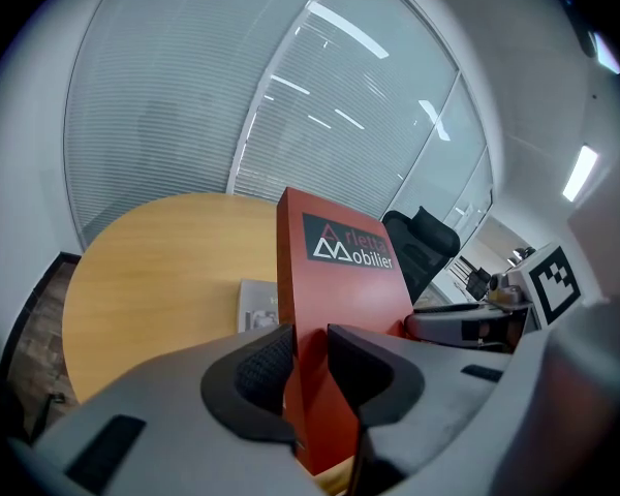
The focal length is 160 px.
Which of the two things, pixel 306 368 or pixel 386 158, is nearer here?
pixel 306 368

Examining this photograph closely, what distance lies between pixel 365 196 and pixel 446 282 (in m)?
1.014

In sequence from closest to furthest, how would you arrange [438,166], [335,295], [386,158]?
[335,295] → [386,158] → [438,166]

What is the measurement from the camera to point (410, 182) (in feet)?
3.492

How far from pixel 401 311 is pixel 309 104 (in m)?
0.874

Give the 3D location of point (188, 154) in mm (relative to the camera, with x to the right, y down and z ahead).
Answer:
(-553, -429, 545)

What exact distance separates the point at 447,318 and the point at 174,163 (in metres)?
0.985

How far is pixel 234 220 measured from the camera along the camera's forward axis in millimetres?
526

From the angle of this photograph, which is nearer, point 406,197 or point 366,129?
point 366,129

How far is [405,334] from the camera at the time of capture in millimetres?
137

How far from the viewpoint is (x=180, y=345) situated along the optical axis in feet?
0.565

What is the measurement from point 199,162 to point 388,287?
86.0 cm

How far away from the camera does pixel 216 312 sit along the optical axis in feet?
0.810

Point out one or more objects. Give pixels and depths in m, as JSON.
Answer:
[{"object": "red book", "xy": [336, 285], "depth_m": 0.127}, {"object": "grey booklet", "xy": [256, 305], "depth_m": 0.261}]

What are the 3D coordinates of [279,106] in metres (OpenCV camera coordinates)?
(-0.138, -0.641, 0.561)

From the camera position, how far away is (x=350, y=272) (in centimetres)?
13.9

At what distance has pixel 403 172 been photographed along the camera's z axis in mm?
991

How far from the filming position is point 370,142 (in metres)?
0.790
